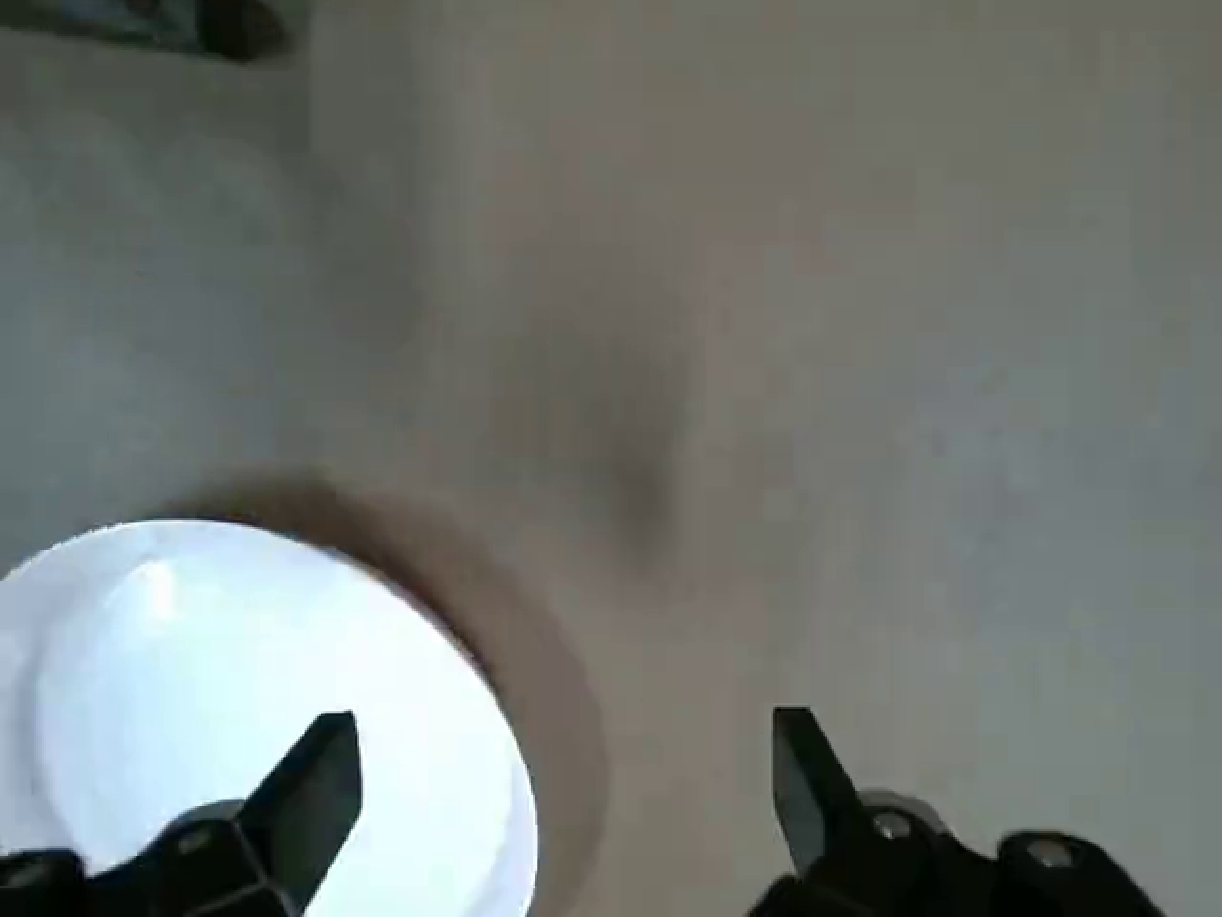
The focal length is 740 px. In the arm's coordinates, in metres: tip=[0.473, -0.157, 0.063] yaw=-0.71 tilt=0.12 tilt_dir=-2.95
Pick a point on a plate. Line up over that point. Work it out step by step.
Plate: at (289, 707)
Going straight down, the gripper lands at: (600, 603)
Error right in the picture ≈ -0.099 m
Error up in the picture ≈ -0.037 m
Picture right, in the arm's axes = (cos(yaw), sin(yaw)) = (cos(-0.71), sin(-0.71)) = (0.758, -0.652)
Picture up, in the arm's axes = (-sin(yaw), cos(yaw)) = (0.652, 0.758)
Move = error right × picture right + error up × picture up = -0.099 × (0.758, -0.652) + (-0.037) × (0.652, 0.758) = (-0.099, 0.037) m
New position = tip + move = (0.473, -0.157) + (-0.099, 0.037) = (0.374, -0.120) m
Length of the move = √((-0.099)² + 0.037²) = 0.106 m
Already lined up (within 0.02 m)? 0.106 ≥ 0.02, so no
